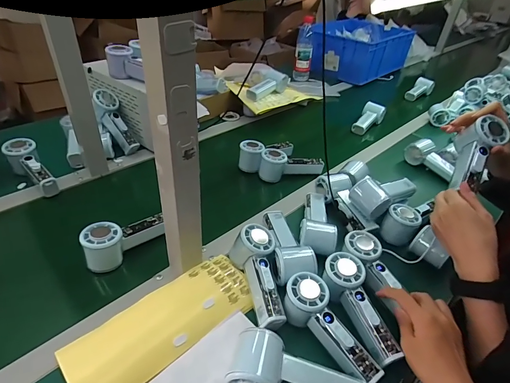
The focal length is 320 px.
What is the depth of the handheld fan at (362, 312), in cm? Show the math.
Opposite edges: (333, 253), (385, 367)
Actual size ≈ 17.8 cm
Apparent size = sqrt((385 - 333)^2 + (367 - 253)^2) = 125 px
Depth = focal length * actual size / apparent size = 320 * 17.8 / 125 = 45.6 cm
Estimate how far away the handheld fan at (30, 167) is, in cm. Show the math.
Opposite edges: (13, 138), (46, 197)
Actual size ≈ 13.5 cm
Apparent size = sqrt((46 - 13)^2 + (197 - 138)^2) = 68 px
Depth = focal length * actual size / apparent size = 320 * 13.5 / 68 = 63.5 cm
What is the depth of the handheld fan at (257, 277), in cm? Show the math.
Opposite edges: (248, 224), (263, 328)
Actual size ≈ 15.8 cm
Apparent size = sqrt((263 - 248)^2 + (328 - 224)^2) = 105 px
Depth = focal length * actual size / apparent size = 320 * 15.8 / 105 = 48.2 cm
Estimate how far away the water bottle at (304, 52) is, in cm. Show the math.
Opposite edges: (308, 15), (300, 81)
Actual size ≈ 25.3 cm
Apparent size = sqrt((308 - 300)^2 + (81 - 15)^2) = 66 px
Depth = focal length * actual size / apparent size = 320 * 25.3 / 66 = 122.7 cm
